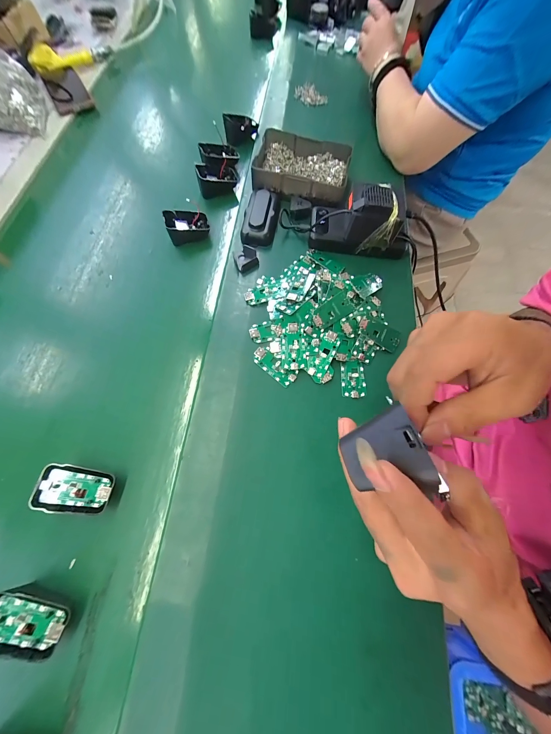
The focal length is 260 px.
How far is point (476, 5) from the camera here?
0.396 m

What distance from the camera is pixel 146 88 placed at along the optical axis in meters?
0.777

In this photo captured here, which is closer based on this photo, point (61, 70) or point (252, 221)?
point (252, 221)

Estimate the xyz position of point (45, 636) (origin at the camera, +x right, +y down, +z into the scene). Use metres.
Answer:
(-0.211, 0.248, 0.239)

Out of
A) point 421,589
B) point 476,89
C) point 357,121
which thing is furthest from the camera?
point 357,121

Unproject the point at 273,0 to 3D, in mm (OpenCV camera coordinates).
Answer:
(-6, -1049, 743)

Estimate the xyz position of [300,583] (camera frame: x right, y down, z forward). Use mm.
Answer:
(26, 226, 271)

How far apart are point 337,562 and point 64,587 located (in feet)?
0.942

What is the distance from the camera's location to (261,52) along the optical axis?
685mm

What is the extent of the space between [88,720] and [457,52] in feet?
3.131

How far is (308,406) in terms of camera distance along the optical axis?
33.6 cm

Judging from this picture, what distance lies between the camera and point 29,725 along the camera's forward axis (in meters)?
0.235

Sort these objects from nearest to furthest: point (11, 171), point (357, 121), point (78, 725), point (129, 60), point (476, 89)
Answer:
point (78, 725), point (476, 89), point (11, 171), point (357, 121), point (129, 60)

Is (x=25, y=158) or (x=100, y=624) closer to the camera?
(x=100, y=624)

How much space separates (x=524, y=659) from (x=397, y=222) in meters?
0.444

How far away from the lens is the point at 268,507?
29.7 cm

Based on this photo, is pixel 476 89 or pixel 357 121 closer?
pixel 476 89

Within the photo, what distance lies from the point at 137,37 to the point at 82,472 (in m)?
1.110

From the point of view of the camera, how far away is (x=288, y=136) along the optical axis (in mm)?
464

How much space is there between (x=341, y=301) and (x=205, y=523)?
1.055 ft

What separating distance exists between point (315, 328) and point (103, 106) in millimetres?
750

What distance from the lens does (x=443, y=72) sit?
431 mm

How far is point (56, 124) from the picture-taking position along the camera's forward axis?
0.562 metres
